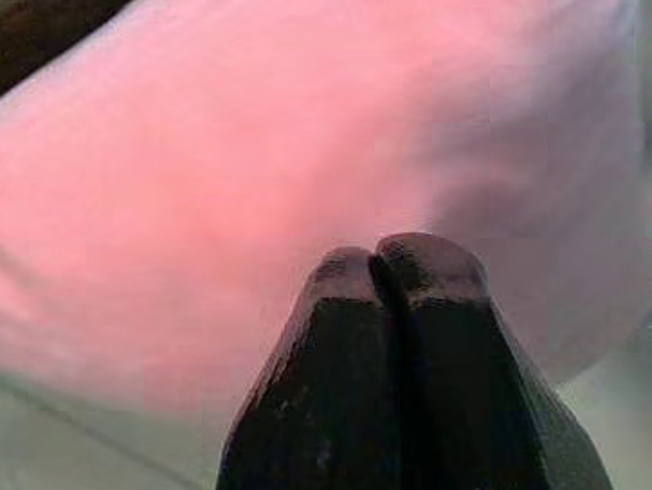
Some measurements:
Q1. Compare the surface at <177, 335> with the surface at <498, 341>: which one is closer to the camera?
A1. The surface at <498, 341>

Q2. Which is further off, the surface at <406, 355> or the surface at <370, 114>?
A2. The surface at <370, 114>

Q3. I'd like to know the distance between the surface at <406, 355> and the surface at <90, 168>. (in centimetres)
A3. About 16.0 centimetres

